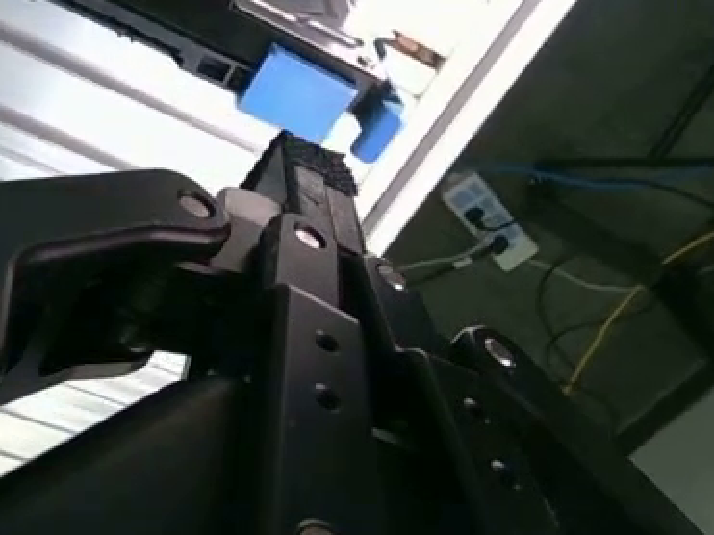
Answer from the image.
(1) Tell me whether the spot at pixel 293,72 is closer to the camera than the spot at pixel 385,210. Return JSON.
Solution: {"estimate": true}
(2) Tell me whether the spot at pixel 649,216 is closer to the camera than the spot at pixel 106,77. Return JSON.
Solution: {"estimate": false}
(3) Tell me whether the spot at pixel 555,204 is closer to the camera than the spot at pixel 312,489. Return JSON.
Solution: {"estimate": false}
